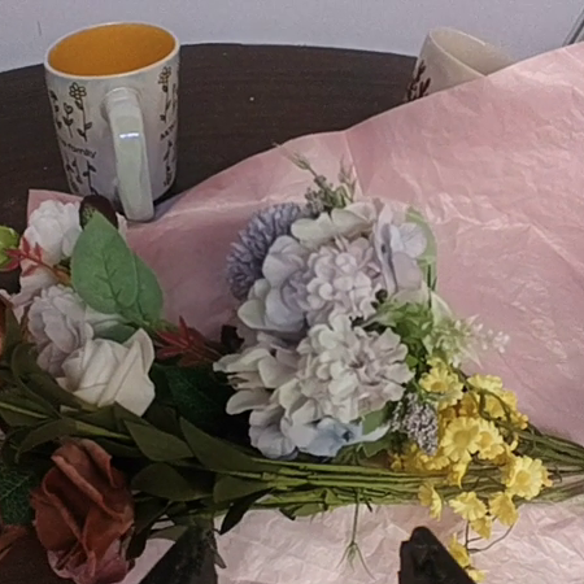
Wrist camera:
[request] If you sort the orange-lined mug @ (131, 164) and the cream mug @ (454, 62) by x ascending, which is at index 0, the orange-lined mug @ (131, 164) or the cream mug @ (454, 62)?
[A] the cream mug [B] the orange-lined mug
[reply] [B] the orange-lined mug
[request] Reading this image like a line of Arabic text, which would you reach first, the cream mug @ (454, 62) or the orange-lined mug @ (131, 164)?
[A] the orange-lined mug [B] the cream mug
[reply] [B] the cream mug
